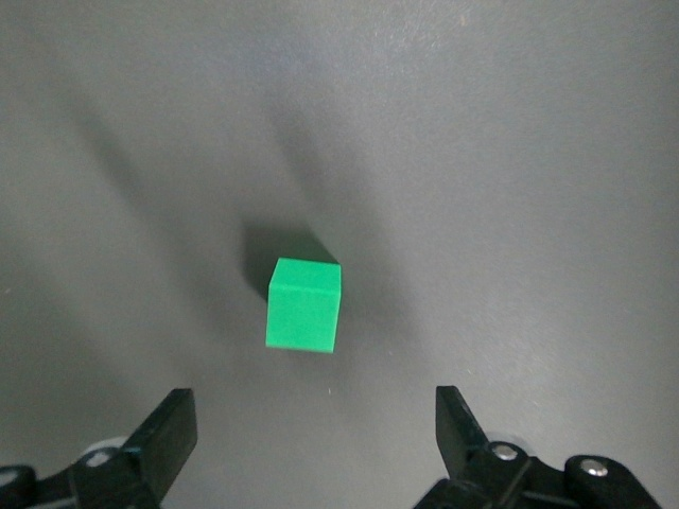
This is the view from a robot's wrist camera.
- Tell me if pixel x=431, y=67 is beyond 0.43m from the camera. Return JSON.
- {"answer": false}
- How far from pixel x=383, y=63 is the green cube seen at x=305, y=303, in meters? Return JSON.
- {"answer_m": 0.119}
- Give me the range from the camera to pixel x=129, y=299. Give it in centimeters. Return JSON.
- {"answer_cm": 23.2}
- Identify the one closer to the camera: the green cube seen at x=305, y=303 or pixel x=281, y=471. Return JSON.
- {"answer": "green cube seen at x=305, y=303"}
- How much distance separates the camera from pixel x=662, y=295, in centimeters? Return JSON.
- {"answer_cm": 23.6}
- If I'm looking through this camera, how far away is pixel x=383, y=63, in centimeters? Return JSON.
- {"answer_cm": 18.9}
